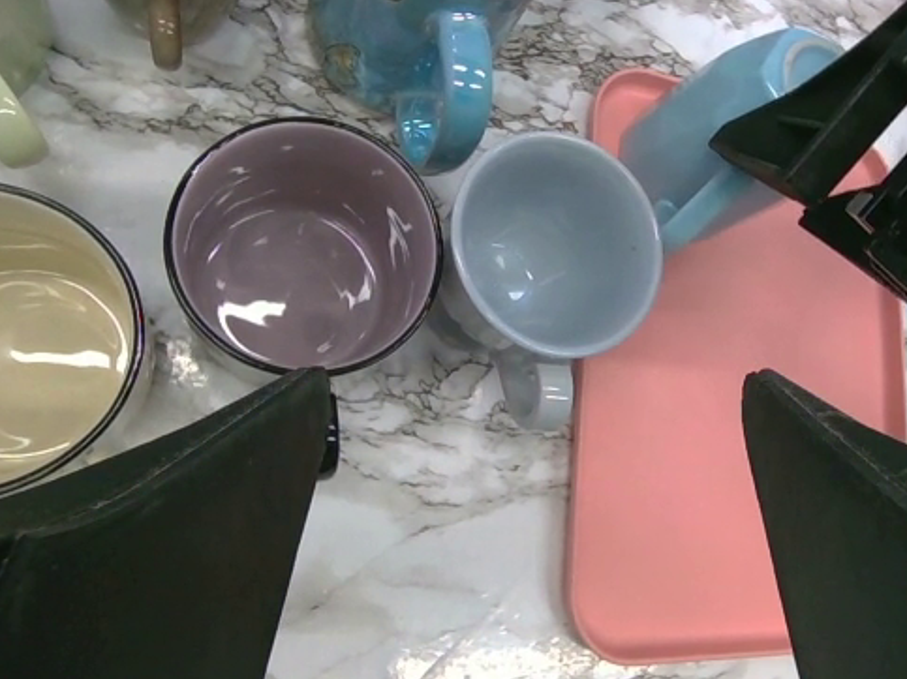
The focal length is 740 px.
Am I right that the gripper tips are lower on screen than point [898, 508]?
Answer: No.
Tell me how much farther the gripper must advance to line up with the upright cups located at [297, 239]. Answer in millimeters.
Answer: 142 millimeters.
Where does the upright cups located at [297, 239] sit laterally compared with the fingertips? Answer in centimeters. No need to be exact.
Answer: 11 centimeters to the left.
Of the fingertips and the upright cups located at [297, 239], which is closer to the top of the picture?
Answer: The upright cups located at [297, 239].
